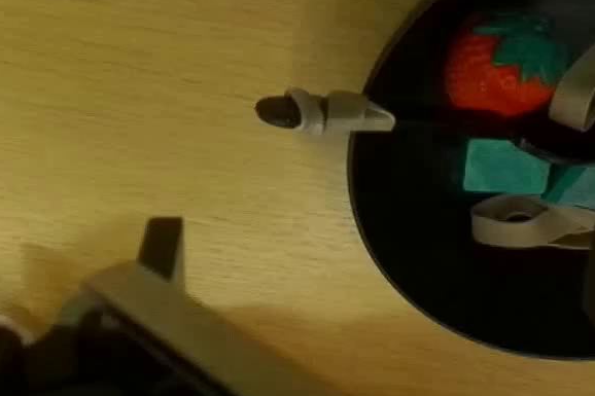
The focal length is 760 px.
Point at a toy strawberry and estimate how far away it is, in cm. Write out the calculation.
Position in the image: (505, 64)
Edges: (447, 51), (561, 74)
Apparent size = √((561 - 447)² + (74 - 51)²) = 116 px
Physical size ≈ 4.2 cm
Depth = focal length × physical size / apparent size = 760 × 4.2 / 116 = 27.5 cm
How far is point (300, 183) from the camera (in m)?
0.353
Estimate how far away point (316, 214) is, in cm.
36.0
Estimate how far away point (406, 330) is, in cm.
38.5
